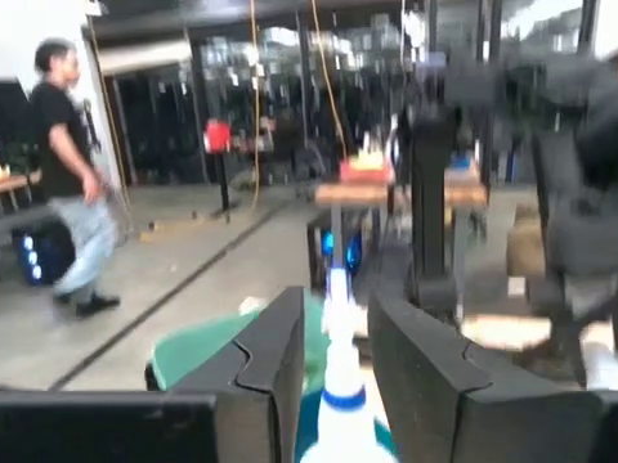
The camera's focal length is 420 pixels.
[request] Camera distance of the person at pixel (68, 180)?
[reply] It's roughly 2.29 meters from the lens.
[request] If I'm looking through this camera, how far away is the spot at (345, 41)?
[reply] I'd estimate 4.74 meters.
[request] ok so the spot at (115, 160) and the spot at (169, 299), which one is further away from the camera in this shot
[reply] The spot at (115, 160) is farther.
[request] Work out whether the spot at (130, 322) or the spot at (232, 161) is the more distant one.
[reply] That would be the spot at (232, 161).
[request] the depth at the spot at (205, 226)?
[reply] I'd say 4.61 meters.
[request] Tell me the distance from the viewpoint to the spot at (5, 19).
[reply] Roughly 4.33 meters.
